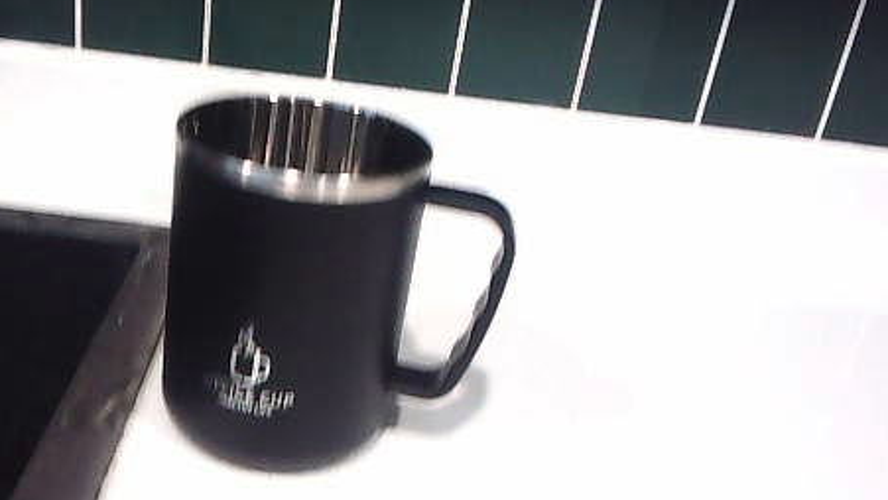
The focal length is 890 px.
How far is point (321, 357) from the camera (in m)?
0.280
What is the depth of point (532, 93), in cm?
55.5
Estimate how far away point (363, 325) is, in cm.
28.3
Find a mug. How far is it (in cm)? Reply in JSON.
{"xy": [300, 201], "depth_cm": 25.6}
